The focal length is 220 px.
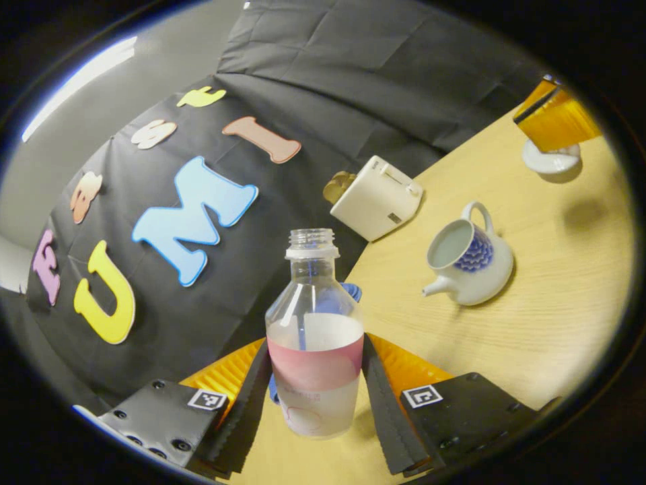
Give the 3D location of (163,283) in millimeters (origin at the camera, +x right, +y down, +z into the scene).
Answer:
(-465, 135, 494)

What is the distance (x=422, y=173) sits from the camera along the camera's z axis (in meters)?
0.615

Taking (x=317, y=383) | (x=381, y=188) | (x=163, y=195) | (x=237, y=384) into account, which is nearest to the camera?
(x=237, y=384)

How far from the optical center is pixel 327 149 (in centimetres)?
70.7

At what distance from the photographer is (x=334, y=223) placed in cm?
66.3

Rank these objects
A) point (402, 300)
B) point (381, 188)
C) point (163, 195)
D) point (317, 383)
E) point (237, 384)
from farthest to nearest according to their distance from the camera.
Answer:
point (163, 195) > point (381, 188) > point (402, 300) > point (317, 383) > point (237, 384)

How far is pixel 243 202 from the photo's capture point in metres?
0.603

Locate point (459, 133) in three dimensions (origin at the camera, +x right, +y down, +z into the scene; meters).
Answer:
(0.472, -0.423, 0.532)

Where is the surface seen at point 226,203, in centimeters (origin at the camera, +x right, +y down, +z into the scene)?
(-28.8, -13.4, 58.8)

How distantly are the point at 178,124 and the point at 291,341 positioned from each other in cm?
100.1

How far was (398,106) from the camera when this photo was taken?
22.96 inches

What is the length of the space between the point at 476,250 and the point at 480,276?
0.096 feet

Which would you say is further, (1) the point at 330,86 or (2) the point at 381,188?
(1) the point at 330,86

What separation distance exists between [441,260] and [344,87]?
2.453ft

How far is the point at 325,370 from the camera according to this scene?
9.9 cm

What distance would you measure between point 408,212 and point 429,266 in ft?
1.006

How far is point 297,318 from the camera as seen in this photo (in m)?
0.108

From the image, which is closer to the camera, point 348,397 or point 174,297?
point 348,397

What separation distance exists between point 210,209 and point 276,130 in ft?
1.401

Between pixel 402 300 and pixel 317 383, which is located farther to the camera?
pixel 402 300

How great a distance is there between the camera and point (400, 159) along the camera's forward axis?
606mm

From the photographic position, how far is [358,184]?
464mm

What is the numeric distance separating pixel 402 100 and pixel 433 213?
546 mm
